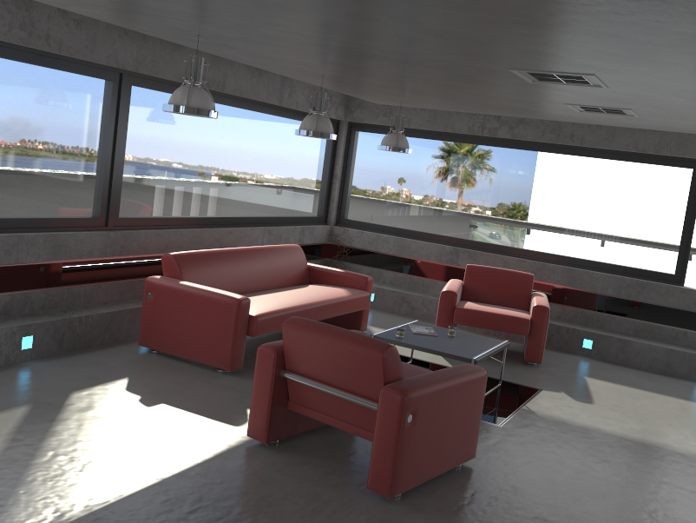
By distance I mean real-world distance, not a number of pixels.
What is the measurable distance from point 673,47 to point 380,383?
237 cm

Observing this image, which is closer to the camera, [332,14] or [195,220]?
[332,14]

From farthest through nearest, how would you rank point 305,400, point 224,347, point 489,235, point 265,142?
point 489,235
point 265,142
point 224,347
point 305,400

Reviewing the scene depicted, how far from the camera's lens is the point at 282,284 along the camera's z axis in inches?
328

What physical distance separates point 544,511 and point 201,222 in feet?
17.0

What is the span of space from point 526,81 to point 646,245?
4.50 meters

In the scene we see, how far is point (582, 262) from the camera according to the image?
9.53 m

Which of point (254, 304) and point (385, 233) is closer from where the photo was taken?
point (254, 304)

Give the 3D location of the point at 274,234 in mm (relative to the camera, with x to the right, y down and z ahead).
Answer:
(-921, -345, 9692)

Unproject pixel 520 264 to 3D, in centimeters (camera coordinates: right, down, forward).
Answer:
(219, 4, 976)

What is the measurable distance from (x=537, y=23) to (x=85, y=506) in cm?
324

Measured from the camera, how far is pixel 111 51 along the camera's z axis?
681cm

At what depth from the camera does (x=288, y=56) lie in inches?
233

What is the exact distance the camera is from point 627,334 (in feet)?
30.0

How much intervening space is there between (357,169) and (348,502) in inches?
279

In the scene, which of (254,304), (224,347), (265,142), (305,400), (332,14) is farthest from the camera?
(265,142)

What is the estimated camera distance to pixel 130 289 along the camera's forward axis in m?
7.57

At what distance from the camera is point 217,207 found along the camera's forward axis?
28.9 ft

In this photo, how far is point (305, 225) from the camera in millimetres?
10496

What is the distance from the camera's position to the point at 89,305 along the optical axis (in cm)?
707

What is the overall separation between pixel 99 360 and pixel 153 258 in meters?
1.57

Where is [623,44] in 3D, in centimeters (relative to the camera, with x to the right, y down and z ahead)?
(136, -106, 374)

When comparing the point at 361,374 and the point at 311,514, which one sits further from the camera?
the point at 361,374
